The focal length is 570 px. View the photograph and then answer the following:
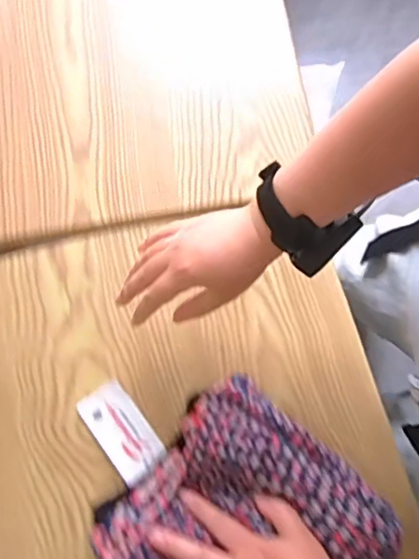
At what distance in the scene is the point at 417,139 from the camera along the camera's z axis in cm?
36.9

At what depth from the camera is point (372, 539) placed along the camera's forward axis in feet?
1.658

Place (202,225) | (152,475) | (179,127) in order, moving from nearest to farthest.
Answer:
(202,225)
(152,475)
(179,127)

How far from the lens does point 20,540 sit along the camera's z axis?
582 mm

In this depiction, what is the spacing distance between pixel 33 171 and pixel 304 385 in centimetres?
38.1

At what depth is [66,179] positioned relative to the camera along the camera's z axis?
641 millimetres

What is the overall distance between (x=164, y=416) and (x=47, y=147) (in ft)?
1.067

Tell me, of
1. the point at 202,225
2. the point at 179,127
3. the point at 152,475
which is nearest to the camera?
the point at 202,225

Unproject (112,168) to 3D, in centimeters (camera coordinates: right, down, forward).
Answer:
(-11.1, -12.9, 63.6)

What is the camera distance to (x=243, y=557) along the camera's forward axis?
0.514 m

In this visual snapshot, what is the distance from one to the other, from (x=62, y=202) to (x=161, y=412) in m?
0.251

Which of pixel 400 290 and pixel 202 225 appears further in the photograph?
pixel 400 290

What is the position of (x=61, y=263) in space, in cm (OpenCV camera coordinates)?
(-16.2, -2.1, 62.9)

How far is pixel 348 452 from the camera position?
1.961ft

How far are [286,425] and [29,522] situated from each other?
0.262 meters

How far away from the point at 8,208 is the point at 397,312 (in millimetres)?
437

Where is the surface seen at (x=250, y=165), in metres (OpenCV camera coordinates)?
(0.047, -0.134, 0.641)

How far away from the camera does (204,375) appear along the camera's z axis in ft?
1.975

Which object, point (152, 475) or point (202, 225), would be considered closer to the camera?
point (202, 225)

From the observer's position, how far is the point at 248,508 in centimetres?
53.6

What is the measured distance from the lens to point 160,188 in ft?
2.061

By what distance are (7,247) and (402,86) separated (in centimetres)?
45.6

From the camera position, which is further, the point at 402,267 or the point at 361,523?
the point at 402,267
